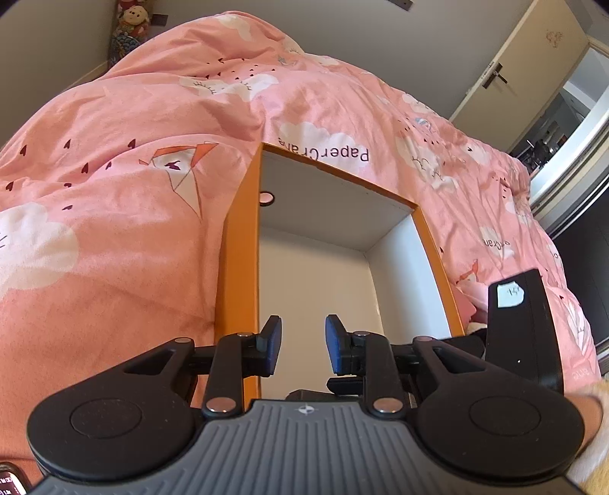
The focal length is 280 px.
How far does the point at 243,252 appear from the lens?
20.5 cm

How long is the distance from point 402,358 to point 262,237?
10.53 inches

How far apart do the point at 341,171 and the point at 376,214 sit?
0.087 meters

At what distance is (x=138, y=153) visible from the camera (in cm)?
28.1

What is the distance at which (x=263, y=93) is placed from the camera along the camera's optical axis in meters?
0.470

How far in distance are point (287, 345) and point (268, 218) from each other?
151 mm

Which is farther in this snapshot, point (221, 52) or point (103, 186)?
point (221, 52)

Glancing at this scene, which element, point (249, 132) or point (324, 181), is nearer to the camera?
point (324, 181)

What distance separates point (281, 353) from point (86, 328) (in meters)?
0.188

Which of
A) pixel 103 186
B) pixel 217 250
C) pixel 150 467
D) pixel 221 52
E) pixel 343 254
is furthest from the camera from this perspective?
pixel 221 52

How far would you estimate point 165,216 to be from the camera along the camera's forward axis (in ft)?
0.778

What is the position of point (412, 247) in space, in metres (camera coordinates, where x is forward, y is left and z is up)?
(0.339, -0.133, 0.010)

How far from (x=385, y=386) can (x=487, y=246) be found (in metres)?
0.688

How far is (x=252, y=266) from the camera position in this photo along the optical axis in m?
0.180

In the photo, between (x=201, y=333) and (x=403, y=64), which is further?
(x=403, y=64)

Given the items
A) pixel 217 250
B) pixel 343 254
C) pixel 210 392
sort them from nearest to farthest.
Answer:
pixel 210 392 < pixel 217 250 < pixel 343 254

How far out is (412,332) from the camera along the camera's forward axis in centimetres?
31.2

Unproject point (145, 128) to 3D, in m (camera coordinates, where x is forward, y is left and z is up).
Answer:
(0.304, 0.210, 0.166)

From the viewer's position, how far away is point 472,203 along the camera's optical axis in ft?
2.292

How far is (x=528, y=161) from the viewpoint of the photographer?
3.238m

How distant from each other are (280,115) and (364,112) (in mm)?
189

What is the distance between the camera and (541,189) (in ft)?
7.944

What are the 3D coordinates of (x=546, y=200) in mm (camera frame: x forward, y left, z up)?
(2318, -2716, 622)
